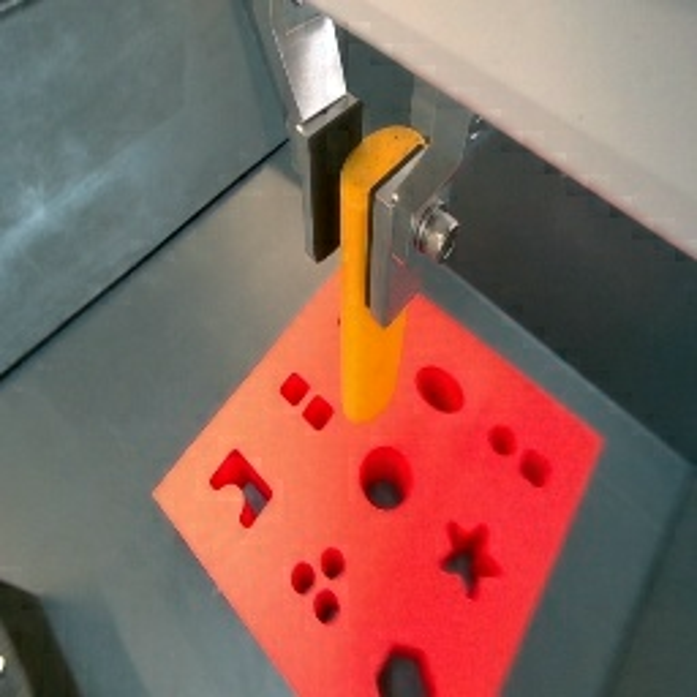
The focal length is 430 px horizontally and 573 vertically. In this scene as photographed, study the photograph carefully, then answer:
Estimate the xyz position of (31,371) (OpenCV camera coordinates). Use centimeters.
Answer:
(-29.8, 1.7, 40.5)

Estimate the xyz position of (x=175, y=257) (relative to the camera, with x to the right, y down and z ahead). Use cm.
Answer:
(-17.9, -7.4, 46.1)

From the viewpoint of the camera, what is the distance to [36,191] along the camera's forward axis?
41.2 centimetres

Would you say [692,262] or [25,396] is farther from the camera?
[25,396]

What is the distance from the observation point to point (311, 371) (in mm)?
335

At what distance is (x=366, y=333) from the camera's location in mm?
174

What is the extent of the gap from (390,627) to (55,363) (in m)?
0.36

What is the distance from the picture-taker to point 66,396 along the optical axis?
391mm

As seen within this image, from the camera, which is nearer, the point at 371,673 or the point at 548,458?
the point at 371,673

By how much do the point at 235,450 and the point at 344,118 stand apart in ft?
0.74

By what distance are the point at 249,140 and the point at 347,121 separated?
417 millimetres

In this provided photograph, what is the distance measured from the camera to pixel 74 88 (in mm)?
428

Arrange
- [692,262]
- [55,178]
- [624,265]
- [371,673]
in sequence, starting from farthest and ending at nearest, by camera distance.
[55,178]
[624,265]
[692,262]
[371,673]

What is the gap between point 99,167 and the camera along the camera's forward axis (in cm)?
43.7

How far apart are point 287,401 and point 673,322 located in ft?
0.93

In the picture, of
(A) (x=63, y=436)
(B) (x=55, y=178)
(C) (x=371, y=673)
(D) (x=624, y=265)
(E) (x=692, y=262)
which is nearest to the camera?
(C) (x=371, y=673)

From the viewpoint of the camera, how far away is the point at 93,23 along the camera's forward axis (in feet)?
1.43

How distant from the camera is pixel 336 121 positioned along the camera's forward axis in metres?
0.13

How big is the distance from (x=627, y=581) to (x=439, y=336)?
19.1cm

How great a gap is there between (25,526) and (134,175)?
27.4 centimetres

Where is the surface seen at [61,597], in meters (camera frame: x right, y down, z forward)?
(-0.211, 0.141, 0.318)

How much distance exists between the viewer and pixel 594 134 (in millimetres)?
61
